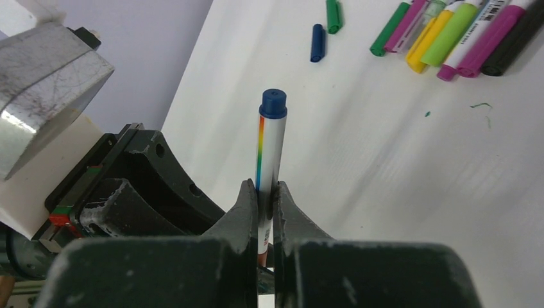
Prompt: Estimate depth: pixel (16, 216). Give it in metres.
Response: 0.100

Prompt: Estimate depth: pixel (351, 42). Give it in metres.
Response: 0.259

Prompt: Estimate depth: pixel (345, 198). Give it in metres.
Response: 0.225

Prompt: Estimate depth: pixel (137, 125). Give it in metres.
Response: 0.155

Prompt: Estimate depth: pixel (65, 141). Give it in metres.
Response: 0.118

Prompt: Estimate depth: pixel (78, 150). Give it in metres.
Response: 0.125

